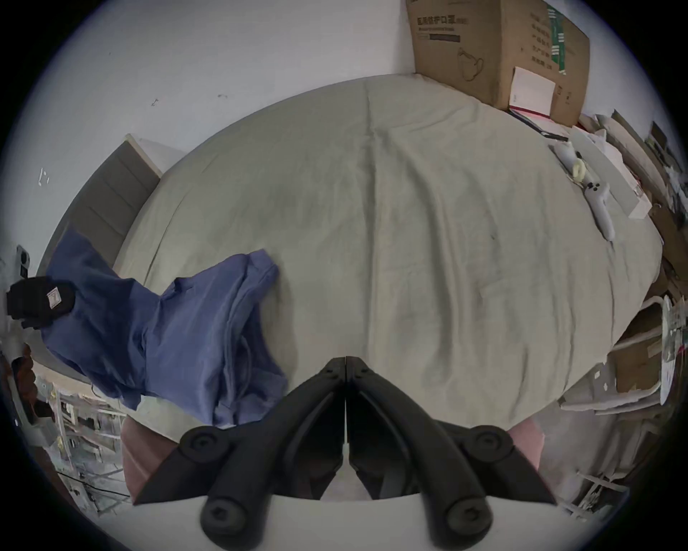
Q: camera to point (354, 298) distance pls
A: 7.3 inches
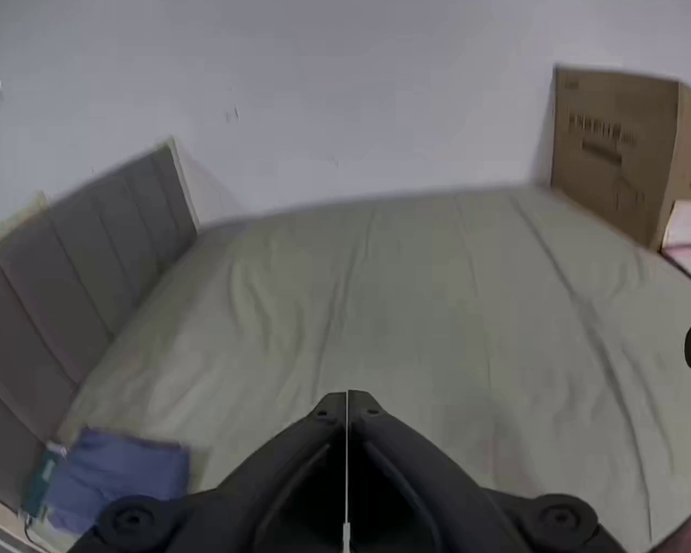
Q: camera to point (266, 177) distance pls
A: 43.5 inches
